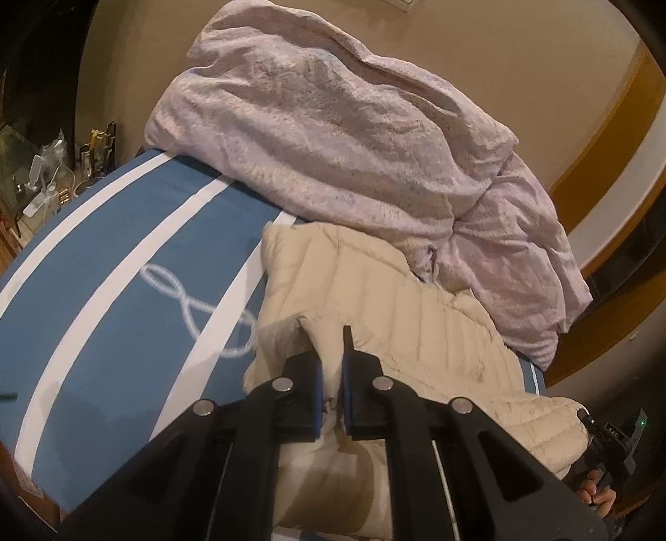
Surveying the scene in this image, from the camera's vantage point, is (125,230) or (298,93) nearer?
(125,230)

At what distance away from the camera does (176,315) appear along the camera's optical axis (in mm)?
230

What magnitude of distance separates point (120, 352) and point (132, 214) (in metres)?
0.191

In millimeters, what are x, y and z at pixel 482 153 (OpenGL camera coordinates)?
(272, 214, -375)

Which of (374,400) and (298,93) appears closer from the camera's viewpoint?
(374,400)

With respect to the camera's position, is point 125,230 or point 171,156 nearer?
point 125,230

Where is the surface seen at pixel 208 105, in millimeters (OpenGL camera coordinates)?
(-202, 270, -321)

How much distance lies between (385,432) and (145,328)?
24.5cm

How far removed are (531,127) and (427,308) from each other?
461mm

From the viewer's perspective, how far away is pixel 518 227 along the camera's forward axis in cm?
41.0

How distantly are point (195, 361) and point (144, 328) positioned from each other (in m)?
0.064

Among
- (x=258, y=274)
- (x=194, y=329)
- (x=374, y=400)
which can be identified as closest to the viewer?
(x=374, y=400)

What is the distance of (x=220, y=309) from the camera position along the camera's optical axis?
10.34 inches

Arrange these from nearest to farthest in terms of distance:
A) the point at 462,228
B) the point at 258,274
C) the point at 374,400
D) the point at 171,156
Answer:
the point at 374,400
the point at 258,274
the point at 171,156
the point at 462,228

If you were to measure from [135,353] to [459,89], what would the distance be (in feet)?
2.077

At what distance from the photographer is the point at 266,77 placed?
1.024 ft

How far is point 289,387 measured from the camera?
0.250 ft

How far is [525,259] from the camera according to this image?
0.422 meters

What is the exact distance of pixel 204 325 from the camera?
0.241m

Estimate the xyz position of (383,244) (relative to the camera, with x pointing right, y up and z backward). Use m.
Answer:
(0.083, 0.043, -0.420)

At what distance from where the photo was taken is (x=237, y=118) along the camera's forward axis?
1.114ft

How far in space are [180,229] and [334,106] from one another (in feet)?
0.959

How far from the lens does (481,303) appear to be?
0.487m
